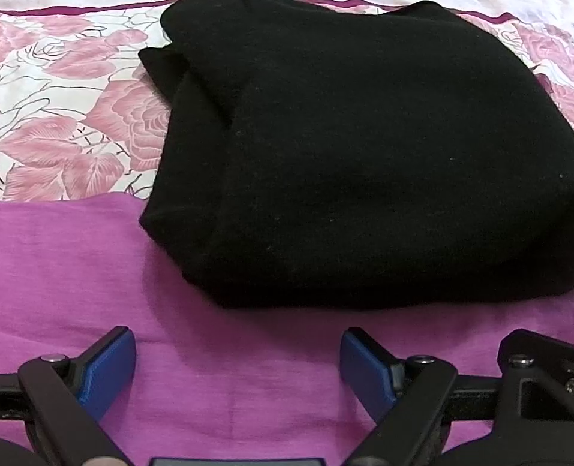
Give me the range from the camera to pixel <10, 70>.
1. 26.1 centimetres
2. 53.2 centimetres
1.
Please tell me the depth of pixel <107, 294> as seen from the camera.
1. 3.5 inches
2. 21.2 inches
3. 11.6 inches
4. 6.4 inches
4.
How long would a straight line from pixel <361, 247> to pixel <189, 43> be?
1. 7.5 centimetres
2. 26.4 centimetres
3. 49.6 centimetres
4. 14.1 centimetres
4.
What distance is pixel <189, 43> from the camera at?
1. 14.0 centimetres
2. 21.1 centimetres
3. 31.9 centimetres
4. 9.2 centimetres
2.
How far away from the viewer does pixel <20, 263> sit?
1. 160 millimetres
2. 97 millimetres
1.
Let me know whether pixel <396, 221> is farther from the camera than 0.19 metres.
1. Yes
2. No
2.
